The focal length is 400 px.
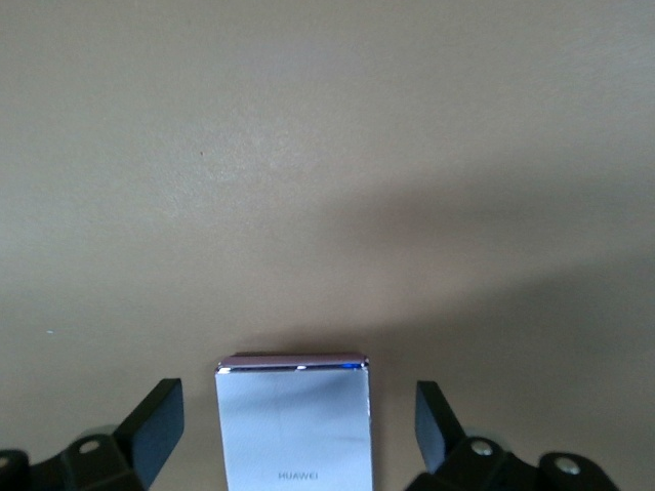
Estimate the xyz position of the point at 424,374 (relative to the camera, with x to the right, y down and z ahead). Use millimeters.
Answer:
(47, 63, 192)

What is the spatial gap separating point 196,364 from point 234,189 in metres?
0.09

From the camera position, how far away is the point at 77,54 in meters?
0.19

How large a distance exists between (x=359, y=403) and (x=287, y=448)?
0.138ft

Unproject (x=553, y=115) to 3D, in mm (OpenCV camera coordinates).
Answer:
(97, -56, 170)

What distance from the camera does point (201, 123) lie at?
0.610 ft

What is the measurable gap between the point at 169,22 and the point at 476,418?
23.7 cm

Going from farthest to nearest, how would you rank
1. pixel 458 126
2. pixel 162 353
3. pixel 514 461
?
pixel 162 353 > pixel 458 126 > pixel 514 461

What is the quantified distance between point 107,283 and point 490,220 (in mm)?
191

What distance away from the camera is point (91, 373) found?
21.1 centimetres

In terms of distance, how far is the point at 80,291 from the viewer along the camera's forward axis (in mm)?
205

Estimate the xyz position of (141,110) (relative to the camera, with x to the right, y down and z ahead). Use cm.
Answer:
(-8.8, -6.4, 18.8)

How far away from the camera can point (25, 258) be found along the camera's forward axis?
20.5cm

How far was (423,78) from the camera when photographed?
173 millimetres

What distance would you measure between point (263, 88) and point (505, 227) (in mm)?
127

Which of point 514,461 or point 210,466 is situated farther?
point 210,466

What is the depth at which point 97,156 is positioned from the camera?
19.3cm

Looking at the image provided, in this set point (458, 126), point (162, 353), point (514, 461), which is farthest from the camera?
point (162, 353)

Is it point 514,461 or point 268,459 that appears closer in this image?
point 514,461

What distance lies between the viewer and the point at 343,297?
0.626ft

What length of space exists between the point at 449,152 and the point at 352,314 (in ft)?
0.29

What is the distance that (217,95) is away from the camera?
0.601 ft

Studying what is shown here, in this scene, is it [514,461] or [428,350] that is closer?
[514,461]
